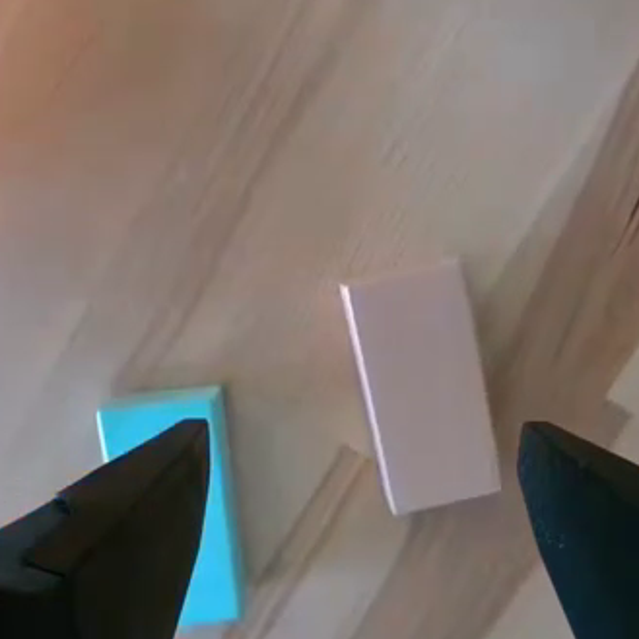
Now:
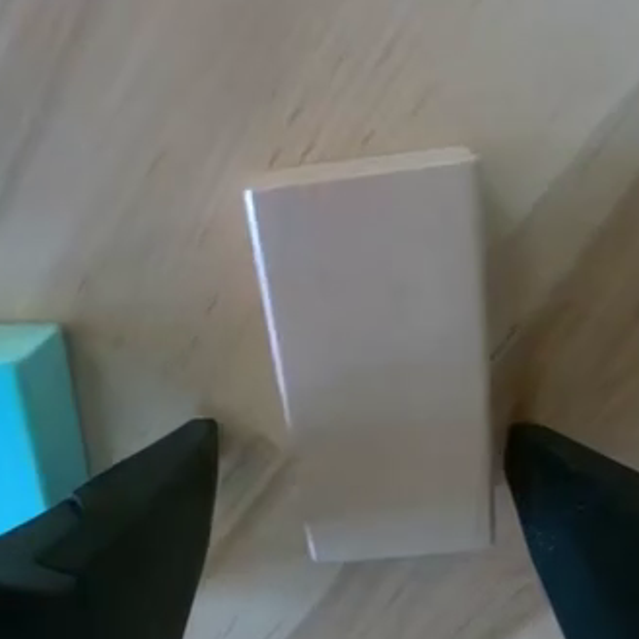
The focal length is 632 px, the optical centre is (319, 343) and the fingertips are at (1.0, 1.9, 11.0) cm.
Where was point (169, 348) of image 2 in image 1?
[288, 393]
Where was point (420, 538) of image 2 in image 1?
[461, 487]
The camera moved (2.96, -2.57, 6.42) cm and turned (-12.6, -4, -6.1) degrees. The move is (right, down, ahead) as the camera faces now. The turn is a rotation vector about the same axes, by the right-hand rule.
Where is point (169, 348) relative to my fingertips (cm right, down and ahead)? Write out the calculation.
Same point in image 1: (288, 393)
Lens distortion: small
Corrected for the turn = (288, 393) rotated by (12.6, 4, 6.1) degrees = (334, 252)
Disparity in x = 334 - 169 = 165 px
Pixels from centre = 334 - 319 = 15 px
Depth = (focal length * move right - pixels from centre * move ahead) / disparity = (632 * 2.96 - 15 * 6.42) / 165 = (1870.72 - 96.3) / 165 = 1774.42 / 165 = 10.8 cm
Right of the camera = (x - centre x) * depth / focal length = (169 - 319) * 10.8 / 632 = -2.6 cm
Down from the camera = (y - centre y) * depth / focal length = (348 - 343) * 10.8 / 632 = 0.1 cm
From the fingertips = (right, down, depth) - fingertips = (-2.6, 0.1, 10.8) - (1.0, 1.9, 11.0) = (-3.6, -1.8, -0.2) cm
Between the fingers? no
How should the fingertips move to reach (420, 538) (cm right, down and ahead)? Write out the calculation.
Same point in image 1: (461, 487)
Lens distortion: small
Corrected for the turn = (461, 487) rotated by (12.6, 4, 6.1) degrees = (495, 363)
Disparity in y = 363 - 538 = -175 px
Pixels from centre = 363 - 343 = 20 px
Depth = (focal length * move down - pixels from centre * move ahead) / disparity = (632 * (-2.57) - 20 * 6.42) / (-175) = (-1624.24 - 128.4) / (-175) = -1752.64 / (-175) = 10.0 cm
Right of the camera = (x - centre x) * depth / focal length = (420 - 319) * 10.0 / 632 = 1.6 cm
Down from the camera = (y - centre y) * depth / focal length = (538 - 343) * 10.0 / 632 = 3.1 cm
From the fingertips = (right, down, depth) - fingertips = (1.6, 3.1, 10.0) - (1.0, 1.9, 11.0) = (0.6, 1.2, -1.0) cm
Between the fingers? yes
